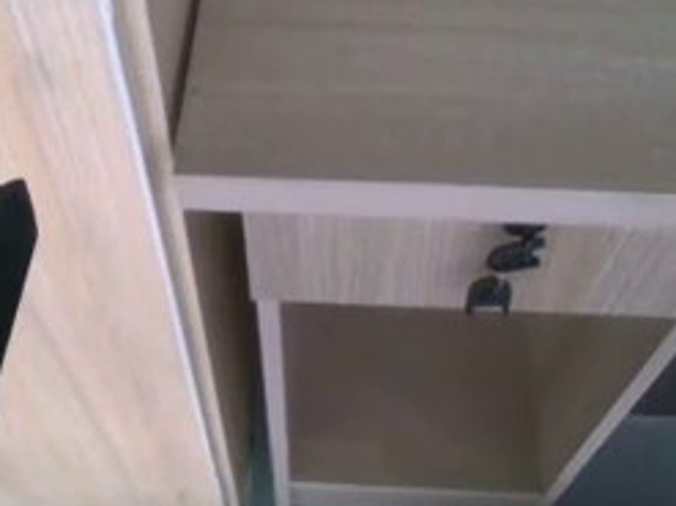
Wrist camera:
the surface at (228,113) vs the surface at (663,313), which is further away The surface at (663,313)
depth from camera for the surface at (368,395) 38.4 inches
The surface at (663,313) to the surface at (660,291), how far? 1.0 inches
